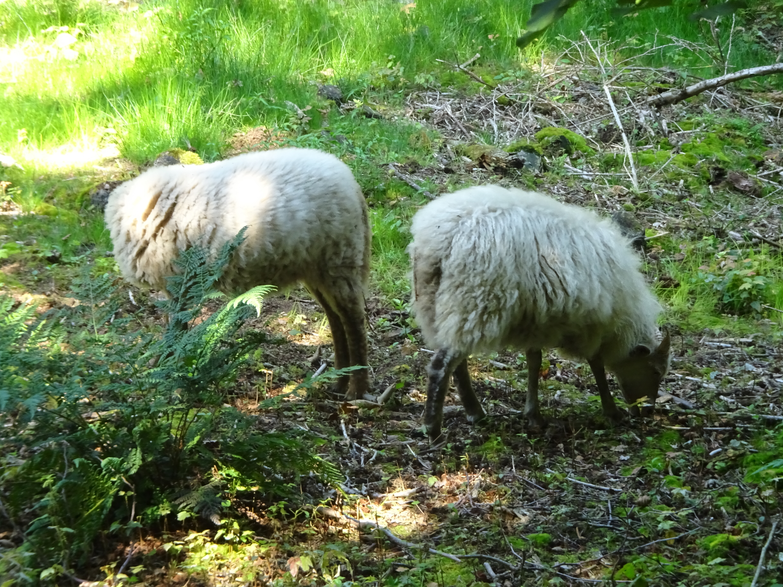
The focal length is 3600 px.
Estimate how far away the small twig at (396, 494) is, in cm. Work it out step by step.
Edge pixels: (372, 496), (425, 489)
Actual size ~ 14.0 cm
Size in the image = sqrt((425 - 372)**2 + (496 - 489)**2) = 53 px
Distance = focal length * actual size / size in the image = 3600 * 14.0 / 53 = 950.9 cm
